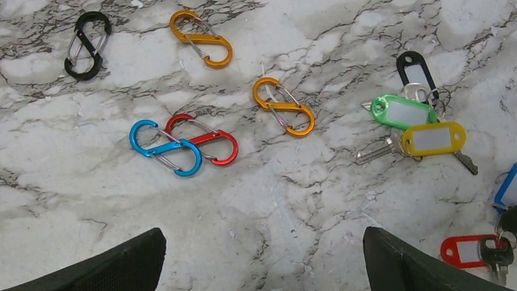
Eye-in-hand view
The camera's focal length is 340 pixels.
Q: Which way to the green-tagged key @ x=397, y=112 from the tool tip, left or right? Use a full sentence.
A: In this image, the green-tagged key @ x=397, y=112 sits on the gripper's right.
Q: Work out how far the black clip @ x=89, y=16 is from the camera's viewpoint. Use a full sentence.
A: From where the picture was taken, the black clip @ x=89, y=16 is about 23.1 cm away.
Q: How far is the yellow-tagged key @ x=432, y=138 from the end of the gripper fingers? Use a full sentence.
A: Distance from the claw tips to the yellow-tagged key @ x=432, y=138 is estimated at 16.0 cm.
Q: From the jaws, how far left or right is the black clip @ x=89, y=16? Use a full sentence.
A: To line the gripper up with the black clip @ x=89, y=16, it needs to move 12.2 cm left.
Q: For alignment with the orange clip @ x=211, y=38, what lateral step should the arm take? Use a full sentence.
A: Taken left-right from the claw, the orange clip @ x=211, y=38 is located 4.0 cm left.
Q: Tell me whether the jaws would still fall short of the green-tagged key @ x=397, y=112 once pushed 9 cm along their axis. Return a boolean.
A: true
